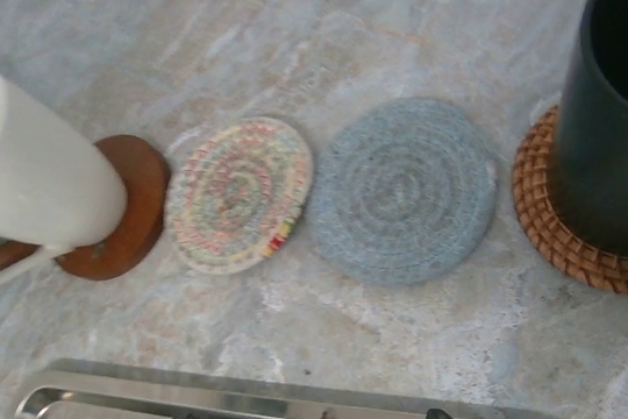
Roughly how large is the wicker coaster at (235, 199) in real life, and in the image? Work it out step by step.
Actual span: about 10.6 cm
Edges: (192, 267), (286, 124)
Span in pixels = sqrt((286 - 192)^2 + (267 - 124)^2) = 171 px
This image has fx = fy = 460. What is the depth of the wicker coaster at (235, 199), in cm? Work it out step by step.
Depth = focal length * actual span / span in pixels = 460 * 10.6 / 171 = 28.5 cm
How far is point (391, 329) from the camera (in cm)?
23.4
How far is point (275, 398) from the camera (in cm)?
23.8
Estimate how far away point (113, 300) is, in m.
0.31
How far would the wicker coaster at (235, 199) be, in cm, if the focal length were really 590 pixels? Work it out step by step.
Depth = focal length * actual span / span in pixels = 590 * 10.6 / 171 = 36.6 cm
